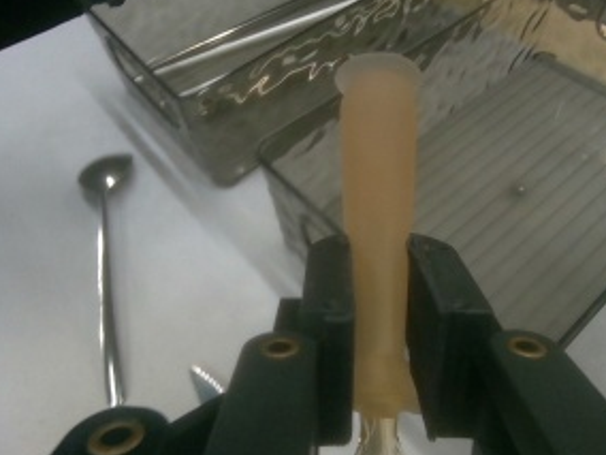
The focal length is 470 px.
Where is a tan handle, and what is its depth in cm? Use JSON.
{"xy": [378, 77], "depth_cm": 9.4}
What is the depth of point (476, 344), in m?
0.072
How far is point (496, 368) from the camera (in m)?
0.064
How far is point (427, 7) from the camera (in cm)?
32.0
